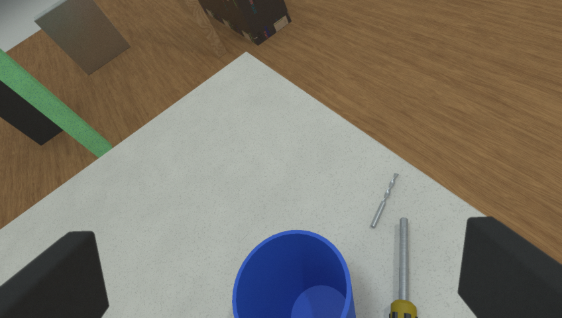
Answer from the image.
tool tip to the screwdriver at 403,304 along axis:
13 centimeters.
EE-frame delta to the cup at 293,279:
Right 1 centimeter, then down 12 centimeters, then forward 17 centimeters.
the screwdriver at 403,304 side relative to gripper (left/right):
Right.
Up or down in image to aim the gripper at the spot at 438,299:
Down.
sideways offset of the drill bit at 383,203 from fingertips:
Right 10 centimeters.
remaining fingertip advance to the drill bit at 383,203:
22 centimeters.
